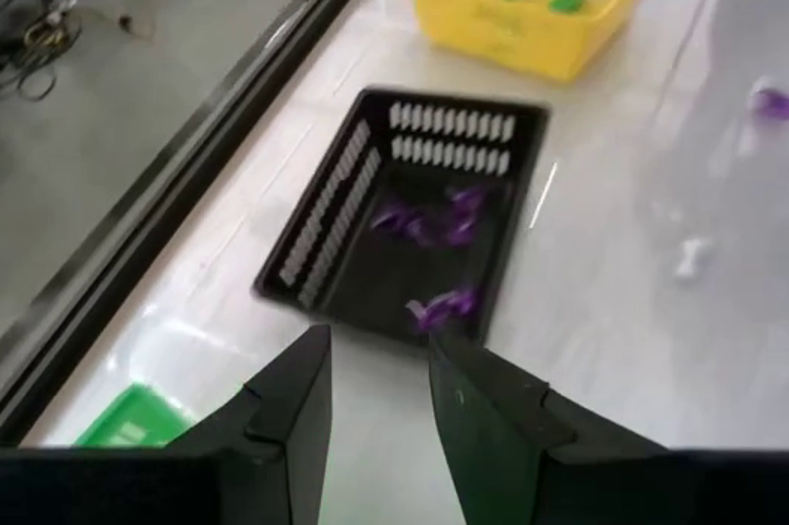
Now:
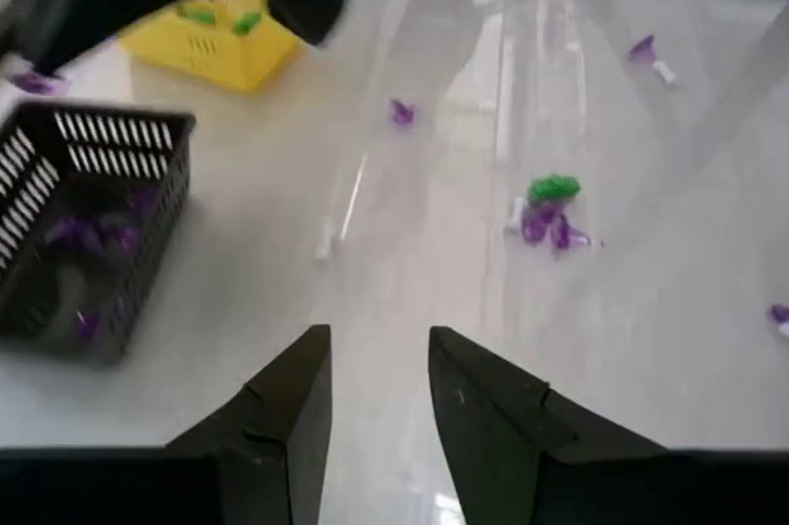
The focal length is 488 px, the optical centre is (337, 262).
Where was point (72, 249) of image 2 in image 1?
[398, 238]
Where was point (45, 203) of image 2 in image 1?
[369, 189]
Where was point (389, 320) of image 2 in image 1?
[785, 361]
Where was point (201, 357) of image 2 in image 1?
[544, 368]
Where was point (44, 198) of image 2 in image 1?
[369, 184]
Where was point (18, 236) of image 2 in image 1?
[352, 218]
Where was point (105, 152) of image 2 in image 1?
[434, 143]
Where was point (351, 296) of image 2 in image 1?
[726, 324]
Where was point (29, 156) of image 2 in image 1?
[365, 144]
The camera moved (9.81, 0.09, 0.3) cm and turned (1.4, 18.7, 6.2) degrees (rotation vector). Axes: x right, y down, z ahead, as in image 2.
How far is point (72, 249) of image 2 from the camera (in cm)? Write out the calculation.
Match in image 1: (398, 238)
Lens distortion: small
Corrected for the turn = (398, 238) rotated by (-1.4, -18.7, -6.2) degrees = (235, 252)
Disparity in x = 235 - 72 = 163 px
Pixels from centre = 235 - 337 = -102 px
Depth = (focal length × move right - pixels from centre × move ahead) / disparity = (488 × 9.81 - (-102) × 0.3) / 163 = (4787.28 - (-30.6)) / 163 = 4817.88 / 163 = 29.6 cm
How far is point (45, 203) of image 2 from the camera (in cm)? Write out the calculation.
Match in image 1: (369, 189)
Lens distortion: small
Corrected for the turn = (369, 189) rotated by (-1.4, -18.7, -6.2) degrees = (199, 205)
Disparity in x = 199 - 45 = 154 px
Pixels from centre = 199 - 337 = -138 px
Depth = (focal length × move right - pixels from centre × move ahead) / disparity = (488 × 9.81 - (-138) × 0.3) / 154 = (4787.28 - (-41.4)) / 154 = 4828.68 / 154 = 31.4 cm
